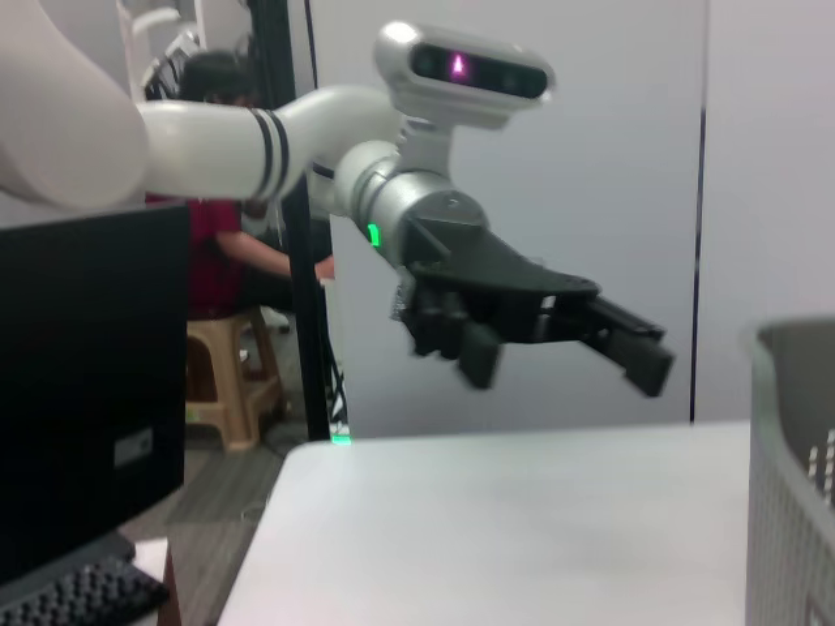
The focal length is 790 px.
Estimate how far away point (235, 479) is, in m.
2.24
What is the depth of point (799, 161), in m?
0.78
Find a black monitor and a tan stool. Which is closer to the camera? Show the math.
Black monitor: pixel (94, 294), depth ≈ 75.1 cm
Tan stool: pixel (227, 397), depth ≈ 239.8 cm
Comparison: 75.1 < 239.8
Closer to the camera: black monitor
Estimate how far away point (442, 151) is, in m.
0.51
